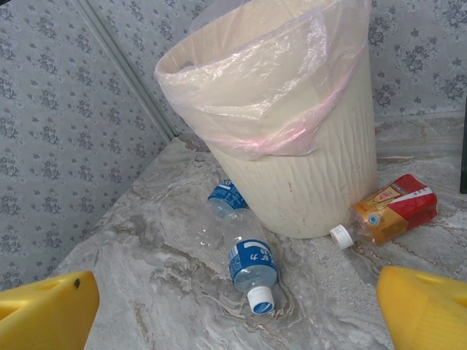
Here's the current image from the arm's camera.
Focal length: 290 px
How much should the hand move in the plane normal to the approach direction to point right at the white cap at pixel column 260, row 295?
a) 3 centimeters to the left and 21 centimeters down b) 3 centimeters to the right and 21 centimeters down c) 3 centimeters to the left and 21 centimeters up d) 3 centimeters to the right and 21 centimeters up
b

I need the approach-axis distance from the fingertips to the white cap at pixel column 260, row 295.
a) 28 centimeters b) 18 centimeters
b

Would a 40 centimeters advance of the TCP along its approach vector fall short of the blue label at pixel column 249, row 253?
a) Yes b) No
b

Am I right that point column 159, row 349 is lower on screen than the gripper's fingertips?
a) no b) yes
b

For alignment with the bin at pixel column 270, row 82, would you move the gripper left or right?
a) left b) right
b

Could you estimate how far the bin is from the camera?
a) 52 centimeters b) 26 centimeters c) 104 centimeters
b

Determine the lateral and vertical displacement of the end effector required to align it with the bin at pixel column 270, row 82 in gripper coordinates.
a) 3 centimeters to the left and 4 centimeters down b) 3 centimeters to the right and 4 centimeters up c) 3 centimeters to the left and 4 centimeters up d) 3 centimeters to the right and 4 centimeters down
b

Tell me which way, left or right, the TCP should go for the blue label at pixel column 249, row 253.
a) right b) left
a

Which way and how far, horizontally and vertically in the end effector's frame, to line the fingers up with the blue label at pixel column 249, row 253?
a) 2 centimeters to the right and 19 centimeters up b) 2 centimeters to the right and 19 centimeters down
b

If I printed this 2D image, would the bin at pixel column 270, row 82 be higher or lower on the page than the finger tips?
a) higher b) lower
a

